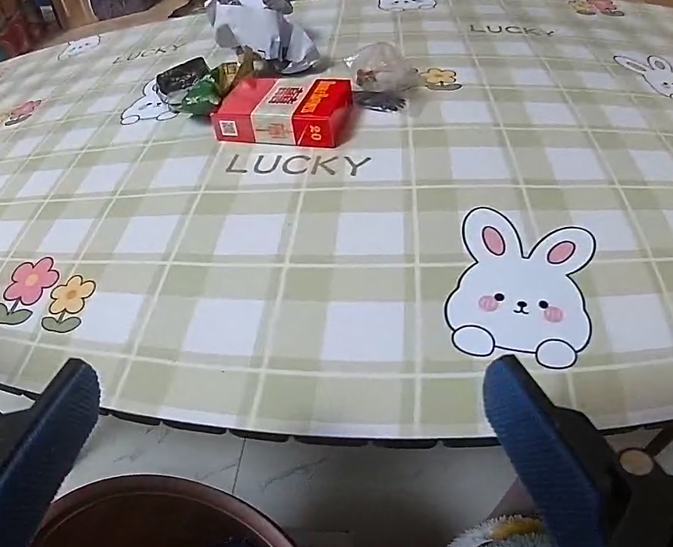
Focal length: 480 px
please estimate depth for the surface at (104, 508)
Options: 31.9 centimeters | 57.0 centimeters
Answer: 31.9 centimeters
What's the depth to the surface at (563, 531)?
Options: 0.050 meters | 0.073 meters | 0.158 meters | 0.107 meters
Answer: 0.073 meters
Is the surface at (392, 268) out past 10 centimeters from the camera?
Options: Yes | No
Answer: Yes
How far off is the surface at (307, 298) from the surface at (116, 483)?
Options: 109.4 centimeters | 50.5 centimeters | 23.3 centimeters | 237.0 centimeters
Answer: 23.3 centimeters
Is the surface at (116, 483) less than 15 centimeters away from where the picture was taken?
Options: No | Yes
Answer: No
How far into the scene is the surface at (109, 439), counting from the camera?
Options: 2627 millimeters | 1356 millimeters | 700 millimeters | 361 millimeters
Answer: 700 millimeters
